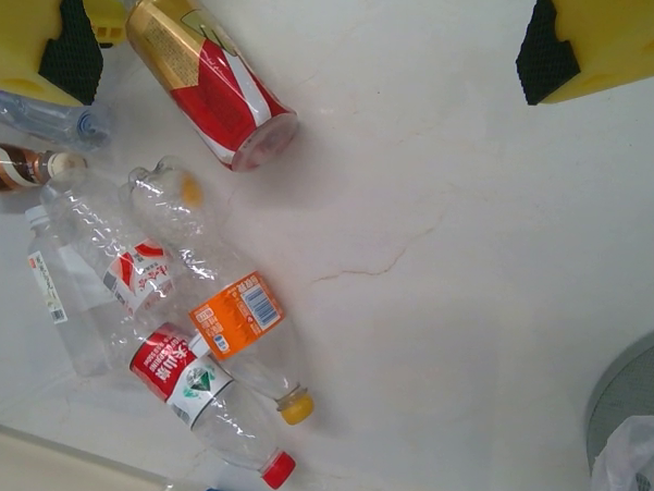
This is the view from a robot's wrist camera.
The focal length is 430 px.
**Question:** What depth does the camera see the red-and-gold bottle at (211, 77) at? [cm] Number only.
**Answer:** 29.6

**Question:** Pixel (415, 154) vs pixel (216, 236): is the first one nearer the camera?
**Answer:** Yes

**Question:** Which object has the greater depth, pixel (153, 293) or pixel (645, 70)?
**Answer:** pixel (153, 293)

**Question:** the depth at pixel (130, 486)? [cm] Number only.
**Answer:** 57.1

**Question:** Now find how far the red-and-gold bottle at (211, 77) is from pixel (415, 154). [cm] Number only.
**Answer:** 15.7

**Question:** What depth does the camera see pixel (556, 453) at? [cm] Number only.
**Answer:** 34.1

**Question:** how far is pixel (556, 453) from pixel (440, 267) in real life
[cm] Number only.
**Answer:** 17.5

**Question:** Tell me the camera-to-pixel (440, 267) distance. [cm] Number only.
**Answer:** 33.7

